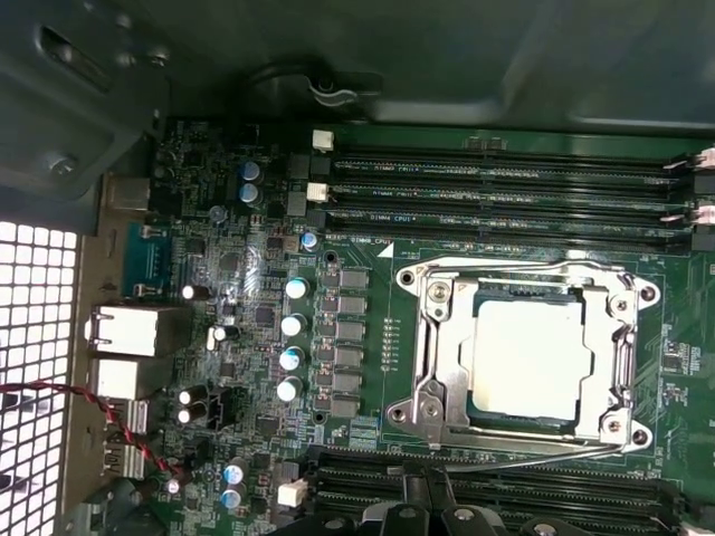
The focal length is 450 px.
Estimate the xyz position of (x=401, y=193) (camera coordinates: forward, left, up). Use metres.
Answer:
(0.181, -0.018, 0.032)

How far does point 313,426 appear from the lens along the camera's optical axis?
18.3 cm

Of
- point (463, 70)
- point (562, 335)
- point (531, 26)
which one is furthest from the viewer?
point (562, 335)

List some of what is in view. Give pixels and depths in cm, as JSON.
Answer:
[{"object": "closed cpu cover", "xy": [609, 335], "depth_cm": 16.8}]

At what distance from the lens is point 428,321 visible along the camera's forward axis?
6.89 inches

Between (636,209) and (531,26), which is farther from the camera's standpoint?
(636,209)

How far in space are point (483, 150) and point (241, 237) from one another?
0.11m

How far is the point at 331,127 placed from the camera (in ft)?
0.60

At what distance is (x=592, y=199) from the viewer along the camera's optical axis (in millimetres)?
174

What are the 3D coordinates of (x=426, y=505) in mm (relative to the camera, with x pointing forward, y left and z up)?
(119, -18, -63)

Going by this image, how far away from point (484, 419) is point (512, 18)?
0.14m

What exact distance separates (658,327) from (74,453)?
0.736ft

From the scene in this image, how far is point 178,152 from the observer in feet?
0.63

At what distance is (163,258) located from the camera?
188 millimetres

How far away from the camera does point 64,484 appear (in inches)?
6.09

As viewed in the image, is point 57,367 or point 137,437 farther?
point 137,437

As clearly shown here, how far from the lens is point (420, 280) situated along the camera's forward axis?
0.584 feet

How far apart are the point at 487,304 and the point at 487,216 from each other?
1.40 inches
